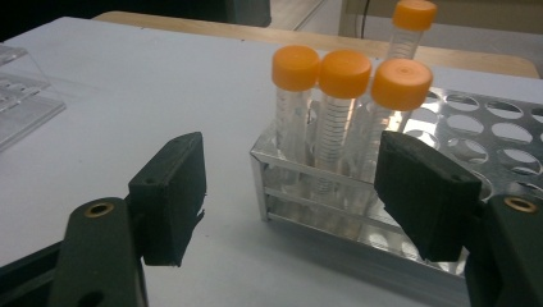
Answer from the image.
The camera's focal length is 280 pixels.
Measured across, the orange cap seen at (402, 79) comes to 2.0 cm.
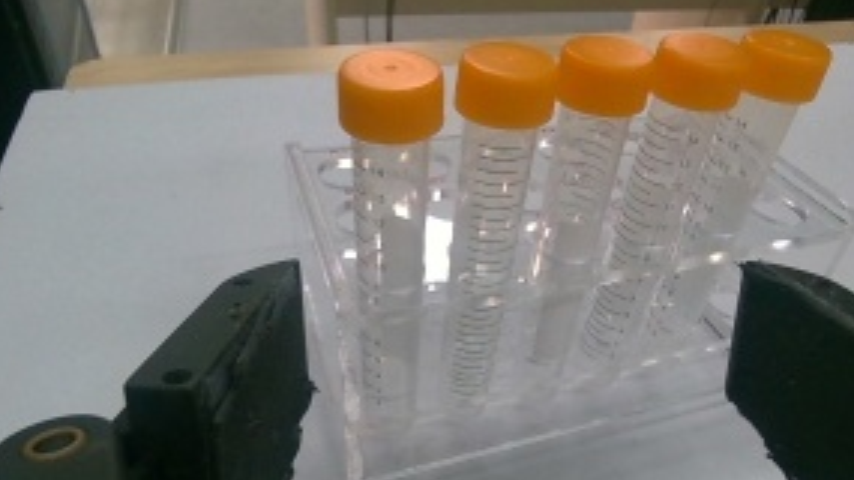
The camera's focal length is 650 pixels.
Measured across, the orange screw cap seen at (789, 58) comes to 1.7 cm.
